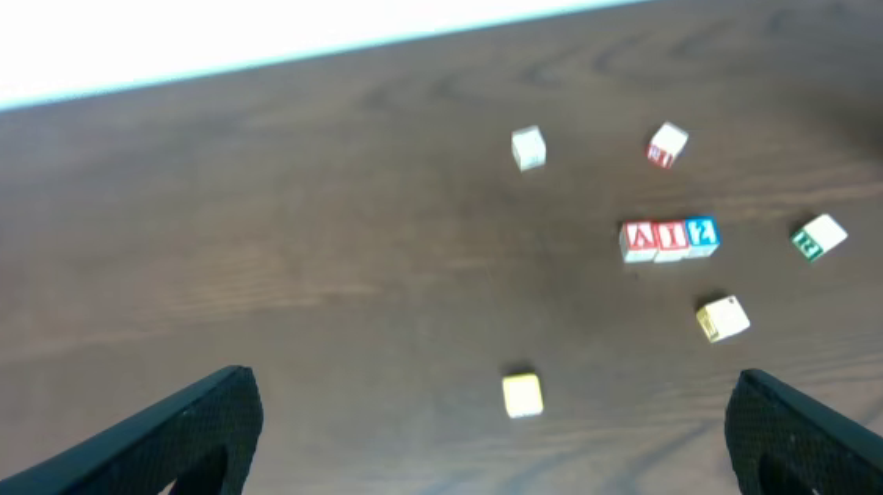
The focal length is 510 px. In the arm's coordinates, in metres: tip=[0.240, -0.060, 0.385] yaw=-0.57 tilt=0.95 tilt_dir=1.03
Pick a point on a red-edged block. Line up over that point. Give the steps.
Red-edged block: pixel (639, 245)
Spot straight below the gripper: (502, 466)
Error right in the image ≈ 0.135 m
Error up in the image ≈ 0.193 m
Image right, in the arm's axes = (cos(yaw), sin(yaw)) = (cos(-0.57), sin(-0.57)) = (0.842, -0.540)
Image up, in the arm's axes = (-sin(yaw), cos(yaw)) = (0.540, 0.842)
Move = error right × image right + error up × image up = 0.135 × (0.842, -0.540) + 0.193 × (0.540, 0.842) = (0.218, 0.090) m
Target = tip + move = (0.240, -0.060) + (0.218, 0.090) = (0.458, 0.030) m
Distance to move = √(0.218² + 0.090²) = 0.236 m
Already lined up (within 0.02 m)? 0.236 ≥ 0.02, so no
